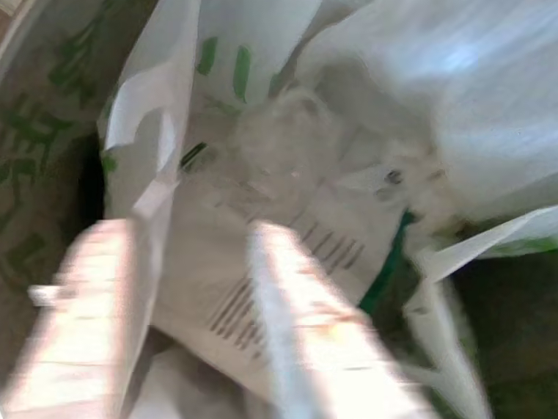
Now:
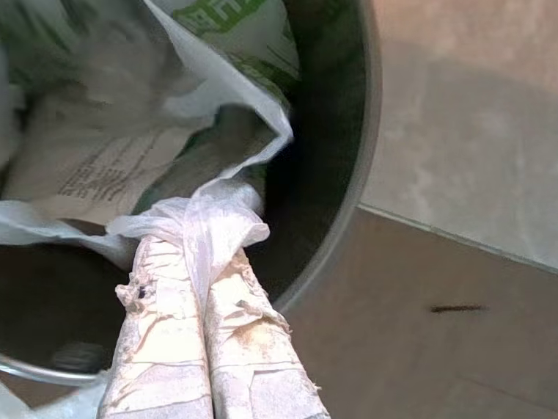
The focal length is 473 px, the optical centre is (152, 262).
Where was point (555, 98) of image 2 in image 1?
out of view
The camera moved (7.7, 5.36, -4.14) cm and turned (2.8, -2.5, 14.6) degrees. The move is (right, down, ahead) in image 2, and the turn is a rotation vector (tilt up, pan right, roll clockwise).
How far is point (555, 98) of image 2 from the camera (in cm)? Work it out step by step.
In image 1: out of view, so can't triangulate
Depth by eye ≈ 43.0 cm
